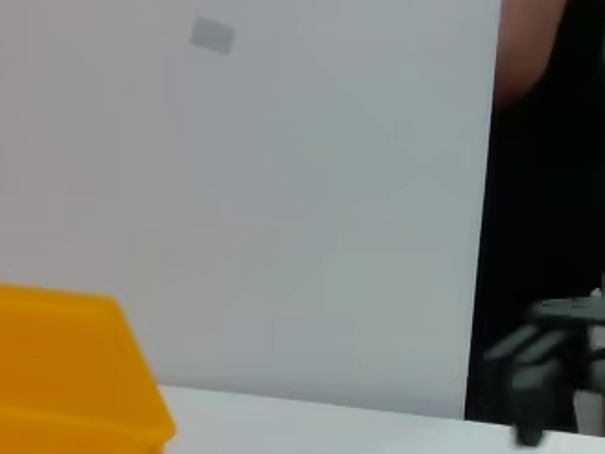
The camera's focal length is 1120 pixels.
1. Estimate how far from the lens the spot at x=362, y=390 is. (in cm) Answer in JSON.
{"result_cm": 84.0}
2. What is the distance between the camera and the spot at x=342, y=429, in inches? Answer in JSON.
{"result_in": 30.1}
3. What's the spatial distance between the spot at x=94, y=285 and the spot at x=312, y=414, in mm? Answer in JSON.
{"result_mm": 203}
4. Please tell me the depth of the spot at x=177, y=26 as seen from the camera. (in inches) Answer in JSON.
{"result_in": 33.0}
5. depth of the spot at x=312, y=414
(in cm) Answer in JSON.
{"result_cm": 79.7}
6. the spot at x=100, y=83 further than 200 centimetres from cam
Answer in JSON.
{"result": false}
